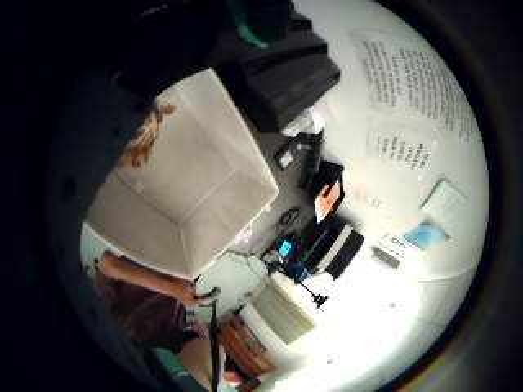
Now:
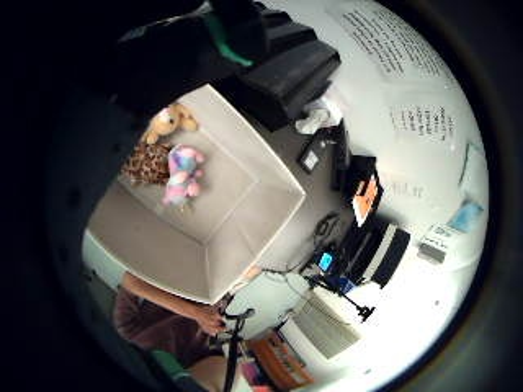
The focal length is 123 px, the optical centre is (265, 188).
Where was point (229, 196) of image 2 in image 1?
[207, 181]
